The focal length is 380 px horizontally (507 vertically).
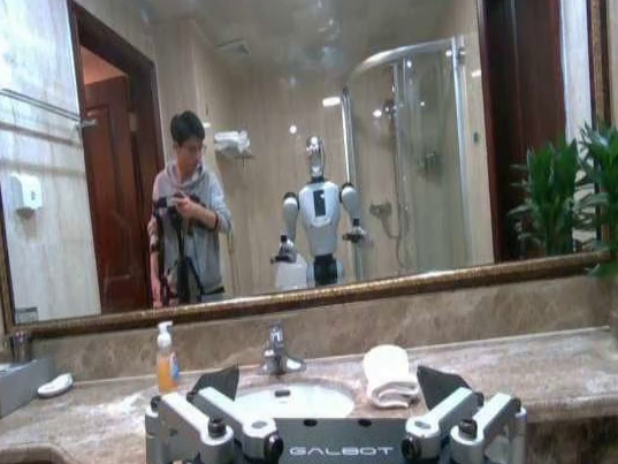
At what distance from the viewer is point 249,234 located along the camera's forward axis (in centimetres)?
367.2

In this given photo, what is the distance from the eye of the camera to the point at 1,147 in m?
1.506

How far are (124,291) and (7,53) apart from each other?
1.328 metres

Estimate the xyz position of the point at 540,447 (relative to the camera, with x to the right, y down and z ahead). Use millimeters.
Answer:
(484, 338, 763)

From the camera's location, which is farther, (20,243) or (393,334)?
(20,243)

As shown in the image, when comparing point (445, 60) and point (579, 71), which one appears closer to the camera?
point (579, 71)

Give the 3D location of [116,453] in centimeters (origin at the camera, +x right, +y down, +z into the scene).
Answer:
(-42.8, 36.9, 81.5)

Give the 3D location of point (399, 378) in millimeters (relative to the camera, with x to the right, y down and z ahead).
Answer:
(201, 242, 813)

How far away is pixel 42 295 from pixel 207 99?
1619 mm

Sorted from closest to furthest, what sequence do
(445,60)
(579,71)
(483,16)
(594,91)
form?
1. (594,91)
2. (579,71)
3. (483,16)
4. (445,60)

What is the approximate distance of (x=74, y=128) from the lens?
1894 millimetres

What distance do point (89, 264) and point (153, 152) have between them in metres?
0.913

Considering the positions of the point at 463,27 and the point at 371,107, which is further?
the point at 371,107

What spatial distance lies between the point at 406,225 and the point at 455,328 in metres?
2.334

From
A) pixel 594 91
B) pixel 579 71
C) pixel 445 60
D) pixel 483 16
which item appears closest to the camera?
pixel 594 91

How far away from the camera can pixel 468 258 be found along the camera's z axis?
260.4cm

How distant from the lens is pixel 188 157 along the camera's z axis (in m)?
2.264

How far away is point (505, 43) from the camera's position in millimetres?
2036

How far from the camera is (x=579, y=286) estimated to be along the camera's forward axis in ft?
3.485

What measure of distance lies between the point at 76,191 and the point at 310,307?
137.5cm

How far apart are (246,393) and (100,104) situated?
221.0cm

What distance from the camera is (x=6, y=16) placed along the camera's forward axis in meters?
1.606

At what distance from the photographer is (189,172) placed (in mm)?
2298
